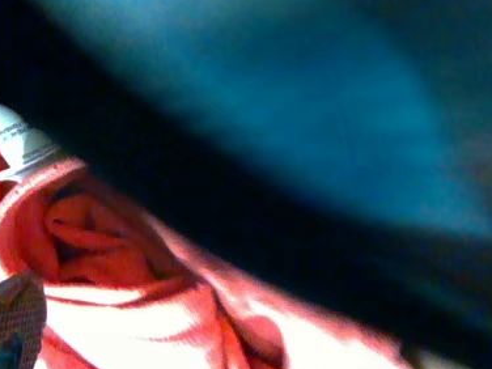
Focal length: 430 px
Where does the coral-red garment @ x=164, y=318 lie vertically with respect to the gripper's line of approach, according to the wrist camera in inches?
The gripper-frame vertical offset from the gripper line to the coral-red garment @ x=164, y=318 comes out to 1.5 inches down.
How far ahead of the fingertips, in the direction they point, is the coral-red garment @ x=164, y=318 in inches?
The axial distance from the jaws to the coral-red garment @ x=164, y=318 is 1.2 inches.
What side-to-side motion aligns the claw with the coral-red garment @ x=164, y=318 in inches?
Measured sideways from the fingers, the position of the coral-red garment @ x=164, y=318 is 1.1 inches to the left.
